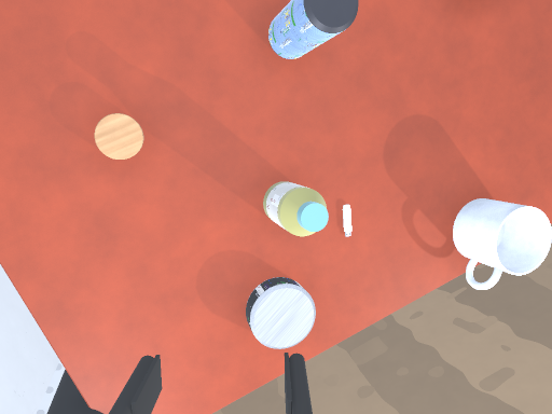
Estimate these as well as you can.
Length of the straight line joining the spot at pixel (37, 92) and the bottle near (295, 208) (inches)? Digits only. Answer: 11.7
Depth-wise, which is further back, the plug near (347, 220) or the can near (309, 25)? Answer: plug
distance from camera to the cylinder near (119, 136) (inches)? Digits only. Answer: 17.6
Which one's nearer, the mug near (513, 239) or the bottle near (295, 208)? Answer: bottle
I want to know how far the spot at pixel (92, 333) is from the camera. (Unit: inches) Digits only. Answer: 19.3
